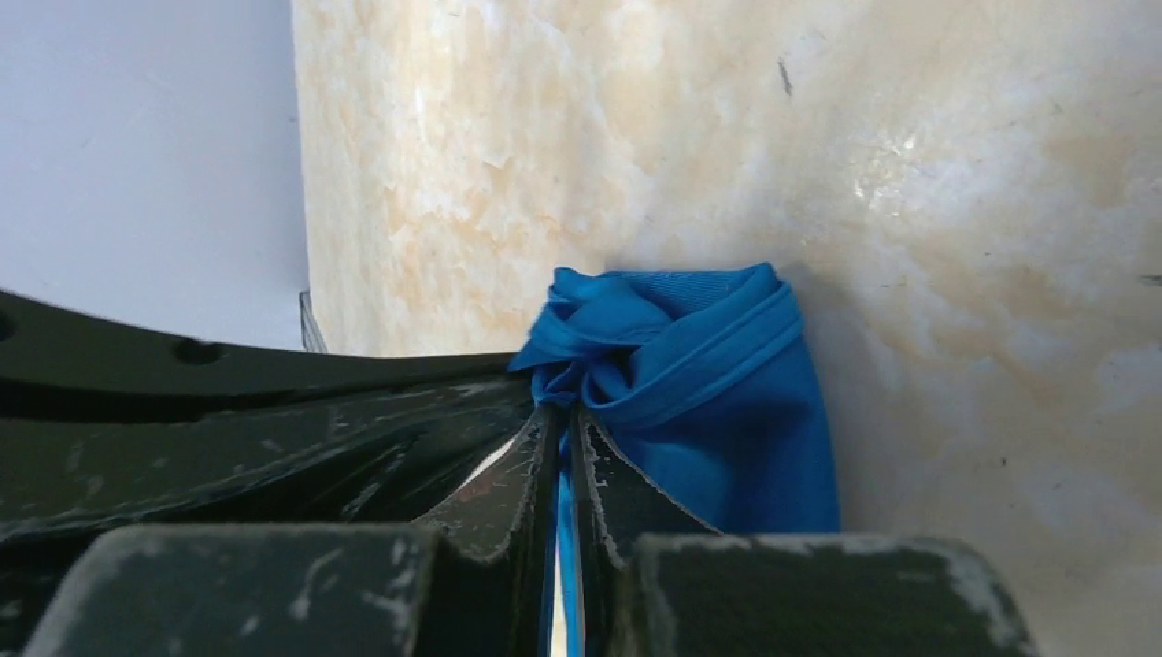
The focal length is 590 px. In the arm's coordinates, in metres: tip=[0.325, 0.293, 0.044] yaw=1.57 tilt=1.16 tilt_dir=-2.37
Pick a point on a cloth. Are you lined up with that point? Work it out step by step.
Cloth: pixel (672, 348)
Going straight down, the gripper lands at: (565, 414)
Error right in the picture ≈ 0.034 m
Error up in the picture ≈ 0.021 m
Picture right, in the arm's axes = (cos(yaw), sin(yaw)) = (cos(1.57), sin(1.57)) = (0.001, 1.000)
Picture up, in the arm's axes = (-sin(yaw), cos(yaw)) = (-1.000, 0.001)
Move = error right · picture right + error up · picture up = 0.034 · (0.001, 1.000) + 0.021 · (-1.000, 0.001) = (-0.021, 0.034) m
Target = tip + move = (0.325, 0.293) + (-0.021, 0.034) = (0.304, 0.327) m
Length of the move = √((-0.021)² + 0.034²) = 0.040 m
Lined up (within 0.02 m)? 0.040 ≥ 0.02, so no
